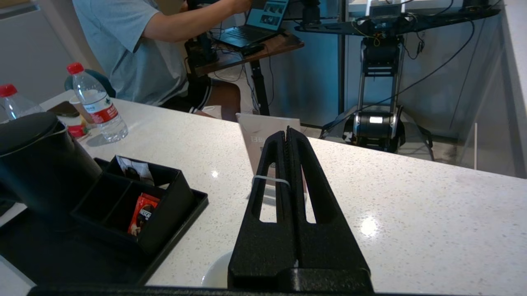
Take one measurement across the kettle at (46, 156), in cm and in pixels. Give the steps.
Real size ≈ 15.4 cm
Edge pixels: (19, 201), (66, 126)
Size in the image = √((66 - 19)² + (201 - 126)²) = 89 px
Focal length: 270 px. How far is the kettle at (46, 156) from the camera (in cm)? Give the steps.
Depth = focal length × real size / size in the image = 270 × 15.4 / 89 = 46.7 cm
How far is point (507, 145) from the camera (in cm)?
61.2
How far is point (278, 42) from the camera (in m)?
1.231
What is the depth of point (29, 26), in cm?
165.7
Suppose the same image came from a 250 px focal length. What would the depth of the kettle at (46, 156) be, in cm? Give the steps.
Depth = focal length × real size / size in the image = 250 × 15.4 / 89 = 43.3 cm
